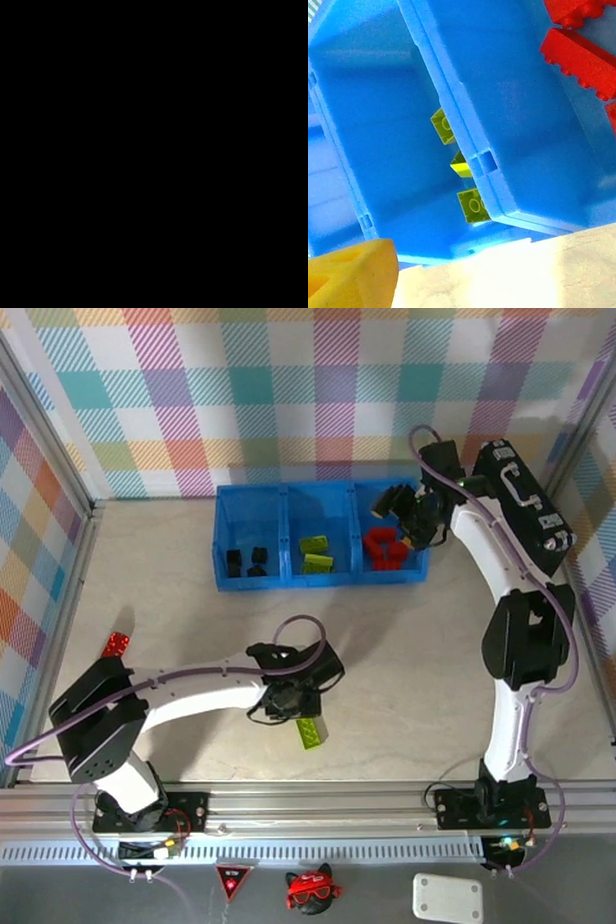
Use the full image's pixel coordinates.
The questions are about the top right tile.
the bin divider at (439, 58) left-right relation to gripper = Left.
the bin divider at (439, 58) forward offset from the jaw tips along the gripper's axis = 11.9 cm.
